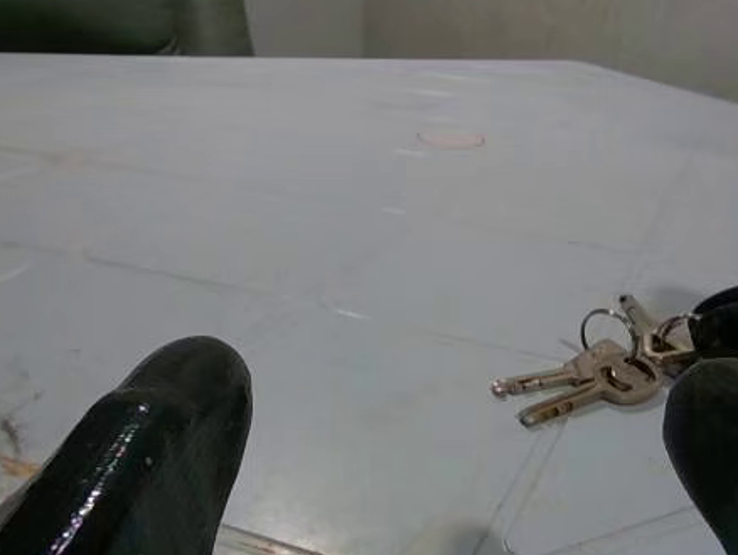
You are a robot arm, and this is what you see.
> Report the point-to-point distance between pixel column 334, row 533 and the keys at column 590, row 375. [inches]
4.1 in
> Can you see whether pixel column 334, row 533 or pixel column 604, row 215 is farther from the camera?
Pixel column 604, row 215
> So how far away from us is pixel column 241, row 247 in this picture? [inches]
12.4 in
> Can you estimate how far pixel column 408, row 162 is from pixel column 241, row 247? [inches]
6.7 in
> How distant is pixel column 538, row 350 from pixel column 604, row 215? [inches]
6.4 in
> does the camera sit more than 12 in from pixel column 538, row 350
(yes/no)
No
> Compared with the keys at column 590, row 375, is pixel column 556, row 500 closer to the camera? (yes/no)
Yes
